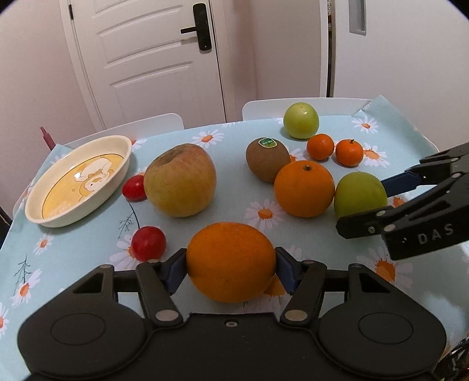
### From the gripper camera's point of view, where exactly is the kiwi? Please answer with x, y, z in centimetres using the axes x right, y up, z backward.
3.7, 5.1, -22.6

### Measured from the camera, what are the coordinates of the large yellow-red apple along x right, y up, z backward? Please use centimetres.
-4.3, 1.8, -17.8

